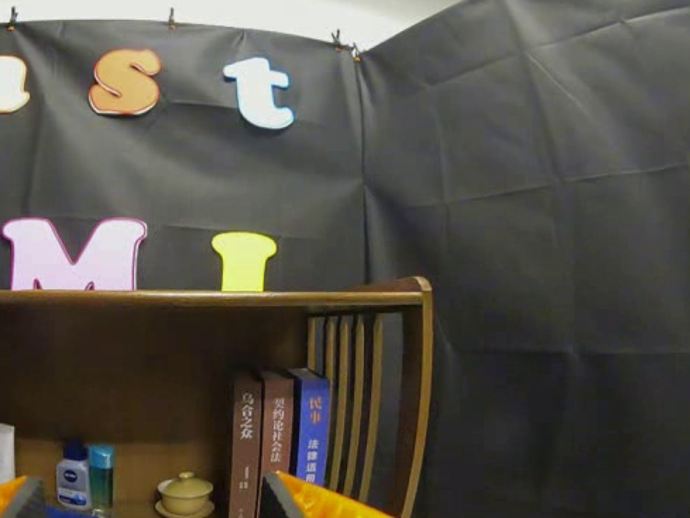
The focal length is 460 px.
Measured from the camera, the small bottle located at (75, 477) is 0.508 meters away.
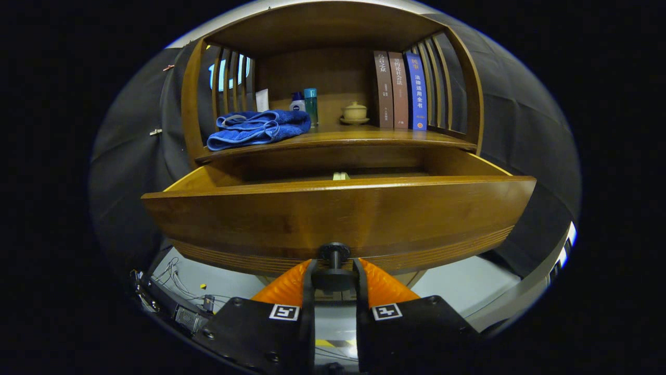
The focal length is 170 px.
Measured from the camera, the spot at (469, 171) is 0.222 meters away.
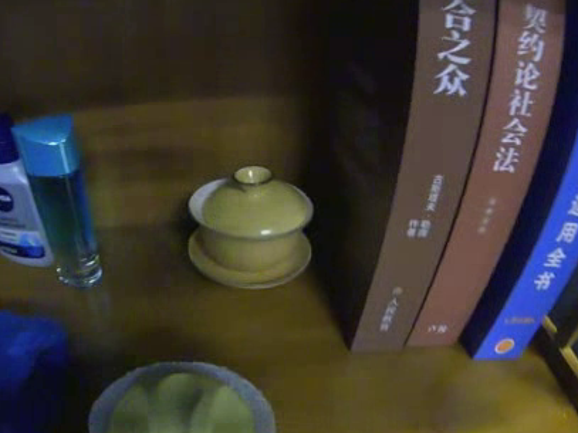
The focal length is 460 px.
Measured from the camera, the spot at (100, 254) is 0.338 meters away.
